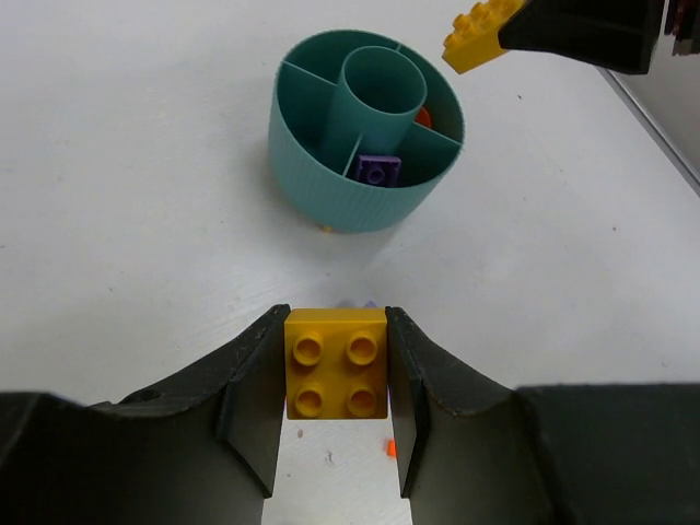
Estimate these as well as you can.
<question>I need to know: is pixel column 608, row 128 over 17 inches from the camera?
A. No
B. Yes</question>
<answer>B</answer>
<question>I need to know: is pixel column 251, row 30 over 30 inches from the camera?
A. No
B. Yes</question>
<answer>A</answer>
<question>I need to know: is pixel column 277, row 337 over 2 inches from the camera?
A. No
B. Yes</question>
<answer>B</answer>
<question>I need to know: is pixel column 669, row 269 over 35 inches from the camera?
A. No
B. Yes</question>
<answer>A</answer>
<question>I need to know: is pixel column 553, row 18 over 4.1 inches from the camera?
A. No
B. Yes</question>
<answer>B</answer>
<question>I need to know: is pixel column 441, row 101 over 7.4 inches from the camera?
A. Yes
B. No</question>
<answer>A</answer>
